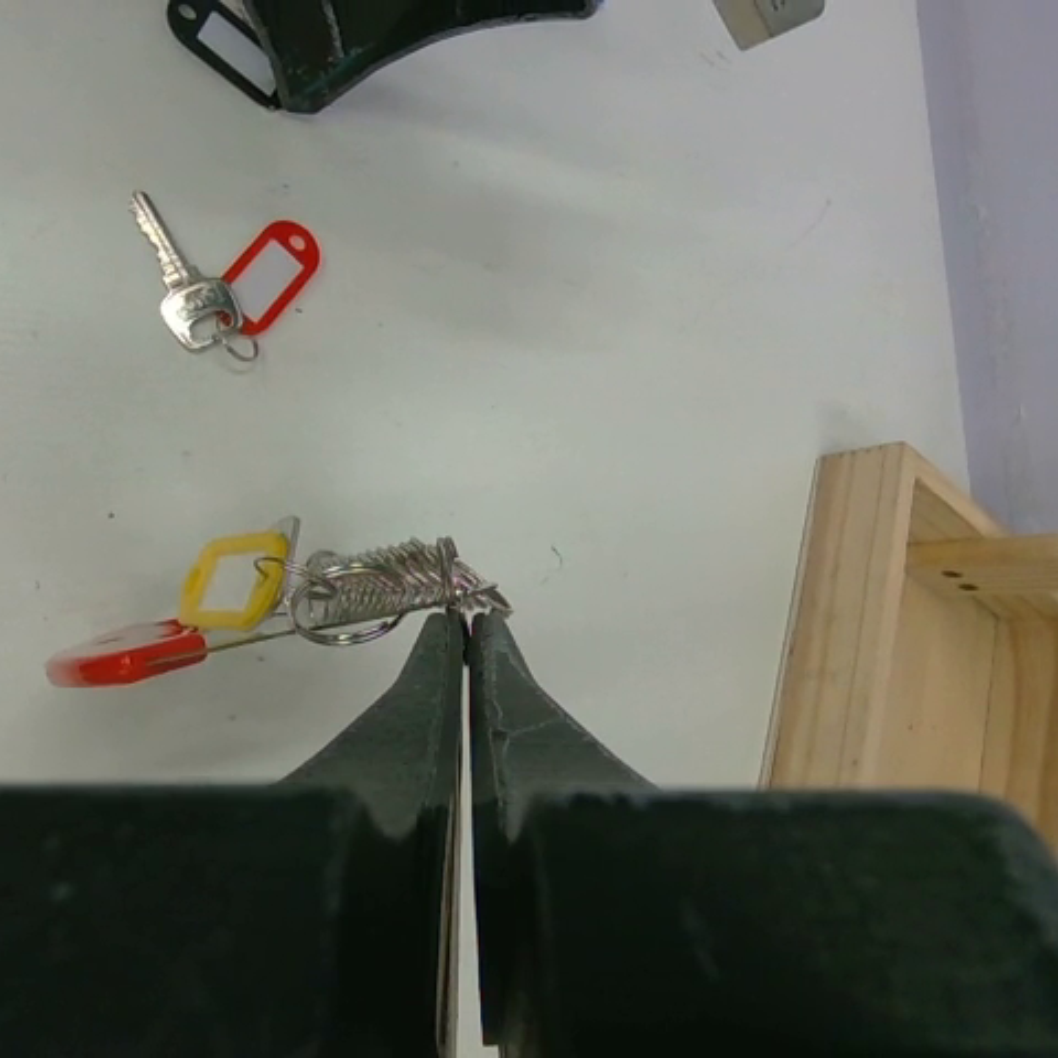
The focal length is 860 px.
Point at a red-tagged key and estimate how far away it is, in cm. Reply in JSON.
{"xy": [276, 265], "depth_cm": 29.7}
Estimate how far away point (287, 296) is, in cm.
29.9
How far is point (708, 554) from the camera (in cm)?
42.3
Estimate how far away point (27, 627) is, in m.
0.243
